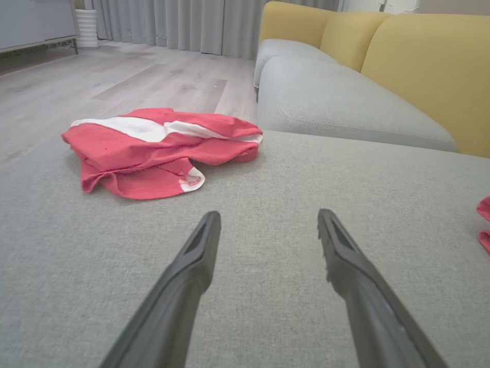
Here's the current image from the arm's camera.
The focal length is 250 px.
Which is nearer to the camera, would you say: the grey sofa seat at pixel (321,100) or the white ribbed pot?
The grey sofa seat.

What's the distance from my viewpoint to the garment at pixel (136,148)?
26.1 cm.

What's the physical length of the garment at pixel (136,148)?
20.7 cm.

